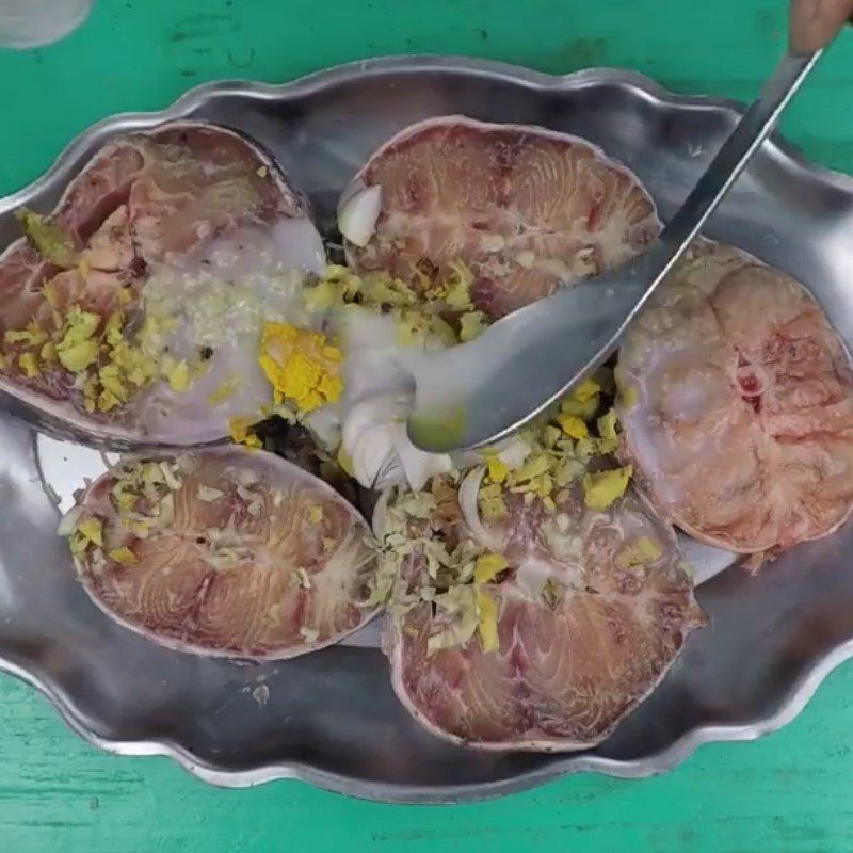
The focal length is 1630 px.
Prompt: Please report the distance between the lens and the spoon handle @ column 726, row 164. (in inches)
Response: Around 17.0 in

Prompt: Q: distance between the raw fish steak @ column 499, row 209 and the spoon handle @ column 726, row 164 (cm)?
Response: Around 6.4 cm

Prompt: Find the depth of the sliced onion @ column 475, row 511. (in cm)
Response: Around 45.2 cm

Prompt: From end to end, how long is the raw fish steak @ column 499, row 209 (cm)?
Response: Around 8.7 cm

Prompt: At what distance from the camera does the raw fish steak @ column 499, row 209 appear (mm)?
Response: Around 455 mm

